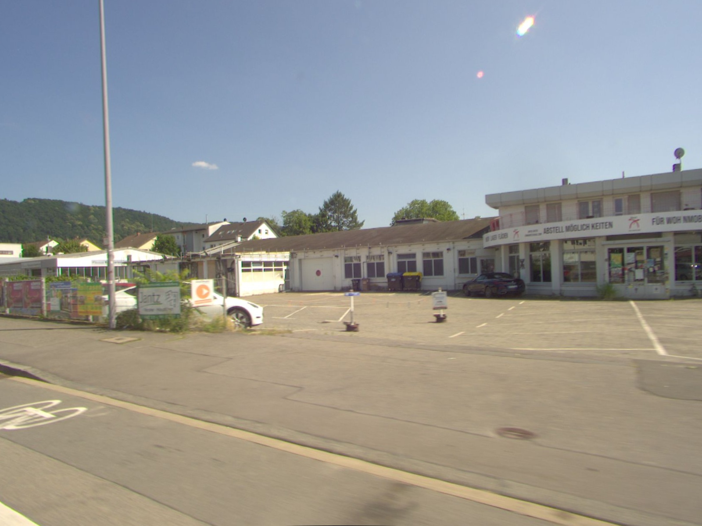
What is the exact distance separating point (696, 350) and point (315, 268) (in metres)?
33.5

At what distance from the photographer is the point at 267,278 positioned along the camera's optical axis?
3817 centimetres

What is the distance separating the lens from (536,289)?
24795 millimetres

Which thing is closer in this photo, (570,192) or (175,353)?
(175,353)

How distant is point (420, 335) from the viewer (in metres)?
11.6

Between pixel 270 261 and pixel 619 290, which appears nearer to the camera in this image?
pixel 619 290

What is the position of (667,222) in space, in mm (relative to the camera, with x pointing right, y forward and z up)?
(14245, 19882, 1764)

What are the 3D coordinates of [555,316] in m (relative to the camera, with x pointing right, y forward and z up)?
(7.22, 15.40, -1.83)

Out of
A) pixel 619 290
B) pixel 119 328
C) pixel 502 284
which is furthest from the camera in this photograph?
pixel 502 284

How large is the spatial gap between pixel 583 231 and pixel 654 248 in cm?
308

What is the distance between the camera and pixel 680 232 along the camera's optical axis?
65.4 ft

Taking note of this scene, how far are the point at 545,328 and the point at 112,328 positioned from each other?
1172 cm

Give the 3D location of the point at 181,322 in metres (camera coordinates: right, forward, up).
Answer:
(-3.89, 9.76, -1.32)

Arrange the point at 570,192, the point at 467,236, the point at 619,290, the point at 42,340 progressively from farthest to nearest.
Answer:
1. the point at 467,236
2. the point at 570,192
3. the point at 619,290
4. the point at 42,340

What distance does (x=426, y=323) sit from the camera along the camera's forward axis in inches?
605

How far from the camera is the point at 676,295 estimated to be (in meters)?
20.4

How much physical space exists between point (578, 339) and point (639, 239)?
1437 cm

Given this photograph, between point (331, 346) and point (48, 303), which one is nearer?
point (331, 346)

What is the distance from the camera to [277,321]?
17465mm

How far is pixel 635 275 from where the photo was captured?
785 inches

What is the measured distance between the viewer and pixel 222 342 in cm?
856

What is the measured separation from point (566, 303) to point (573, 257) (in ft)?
14.1

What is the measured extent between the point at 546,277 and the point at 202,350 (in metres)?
22.0
